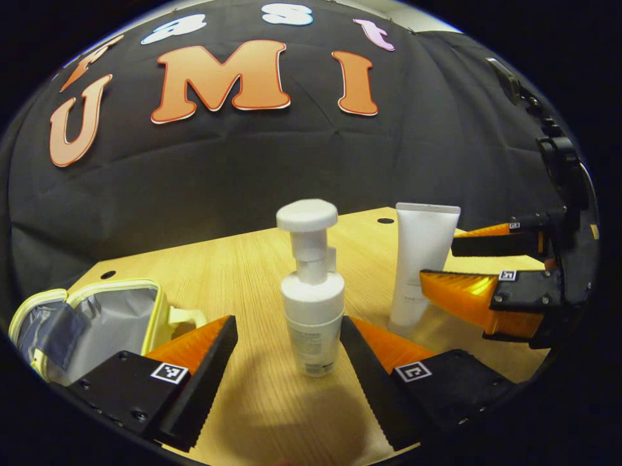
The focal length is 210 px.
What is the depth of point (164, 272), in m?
0.441
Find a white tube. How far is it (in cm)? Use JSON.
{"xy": [427, 222], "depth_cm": 15.0}
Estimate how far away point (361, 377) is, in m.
0.088
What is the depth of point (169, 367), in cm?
6.3
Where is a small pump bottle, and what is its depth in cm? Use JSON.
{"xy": [312, 285], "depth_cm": 12.3}
